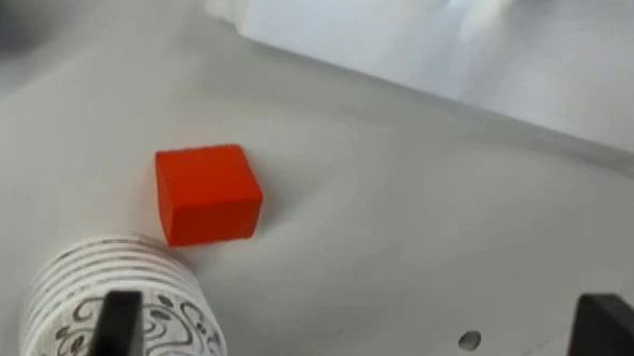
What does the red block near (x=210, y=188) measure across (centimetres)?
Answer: 4.4 cm.
